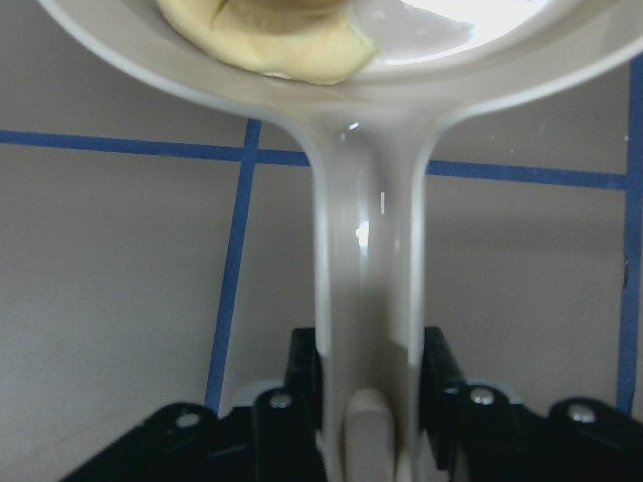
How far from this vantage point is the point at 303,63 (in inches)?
7.43

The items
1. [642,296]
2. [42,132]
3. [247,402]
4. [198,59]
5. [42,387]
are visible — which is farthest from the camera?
[42,132]

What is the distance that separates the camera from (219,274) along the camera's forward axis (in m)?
0.331

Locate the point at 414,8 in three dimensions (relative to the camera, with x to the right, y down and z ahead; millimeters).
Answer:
(34, -85, 185)

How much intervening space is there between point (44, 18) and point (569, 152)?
378mm

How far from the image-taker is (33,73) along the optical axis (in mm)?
373

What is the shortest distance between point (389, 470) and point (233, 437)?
0.223 feet

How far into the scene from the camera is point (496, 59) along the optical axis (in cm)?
18.4

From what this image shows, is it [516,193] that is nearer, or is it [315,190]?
[315,190]

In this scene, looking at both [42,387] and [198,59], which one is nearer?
[198,59]

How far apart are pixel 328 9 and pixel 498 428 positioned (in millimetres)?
153

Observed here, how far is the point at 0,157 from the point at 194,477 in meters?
0.350

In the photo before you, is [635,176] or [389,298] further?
[635,176]

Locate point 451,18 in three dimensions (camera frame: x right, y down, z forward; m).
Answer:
(0.047, -0.081, 0.185)

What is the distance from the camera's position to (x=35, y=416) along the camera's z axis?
334 millimetres

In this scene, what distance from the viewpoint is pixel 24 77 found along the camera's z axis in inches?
14.71

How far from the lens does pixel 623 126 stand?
0.308 meters

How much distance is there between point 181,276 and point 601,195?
264mm

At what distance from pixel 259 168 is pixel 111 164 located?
0.104 meters

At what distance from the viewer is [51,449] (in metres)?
0.329

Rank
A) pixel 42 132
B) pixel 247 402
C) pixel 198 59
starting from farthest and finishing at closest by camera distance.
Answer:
pixel 42 132 → pixel 198 59 → pixel 247 402

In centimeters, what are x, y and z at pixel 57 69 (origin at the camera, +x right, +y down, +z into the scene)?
(-18.9, -12.3, 37.1)

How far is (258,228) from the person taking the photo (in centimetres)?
33.1
